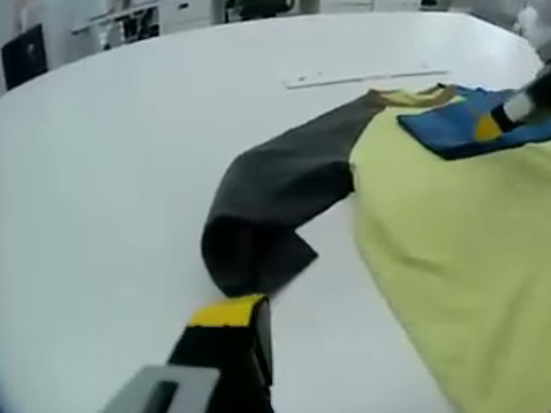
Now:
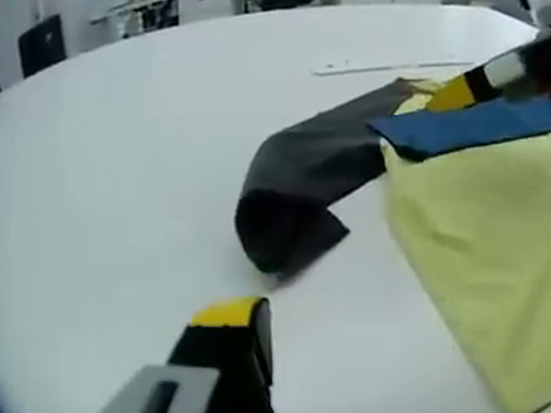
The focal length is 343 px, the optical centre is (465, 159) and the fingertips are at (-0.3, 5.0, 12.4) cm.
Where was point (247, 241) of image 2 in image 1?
[213, 265]
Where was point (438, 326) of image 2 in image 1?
[408, 353]
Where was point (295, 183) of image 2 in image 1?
[263, 205]
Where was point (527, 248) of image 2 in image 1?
[503, 267]
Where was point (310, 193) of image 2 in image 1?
[278, 215]
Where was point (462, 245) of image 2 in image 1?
[434, 267]
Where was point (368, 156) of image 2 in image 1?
[337, 175]
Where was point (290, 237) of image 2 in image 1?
[254, 262]
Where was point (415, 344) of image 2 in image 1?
[386, 371]
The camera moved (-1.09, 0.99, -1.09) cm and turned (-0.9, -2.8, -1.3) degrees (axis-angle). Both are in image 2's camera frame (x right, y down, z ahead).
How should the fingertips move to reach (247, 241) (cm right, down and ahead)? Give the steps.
In image 1: (213, 265)
Lens distortion: too large to triangulate
Estimated depth ≈ 19.0 cm
Right of the camera ≈ -14.5 cm
Down from the camera ≈ 5.4 cm
Offset = (right, down, depth) - fingertips = (-14.5, 5.4, 19.0) - (-0.3, 5.0, 12.4) = (-14.2, 0.4, 6.6) cm
Is that point where the fingertips would close? no
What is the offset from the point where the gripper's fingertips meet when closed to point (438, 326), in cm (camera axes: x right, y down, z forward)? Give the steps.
In image 1: (408, 353)
Lens distortion: too large to triangulate
Estimated depth ≈ 20.1 cm
Right of the camera ≈ -1.8 cm
Down from the camera ≈ 10.7 cm
Offset = (right, down, depth) - fingertips = (-1.8, 10.7, 20.1) - (-0.3, 5.0, 12.4) = (-1.5, 5.7, 7.7) cm
Is that point where the fingertips would close? no
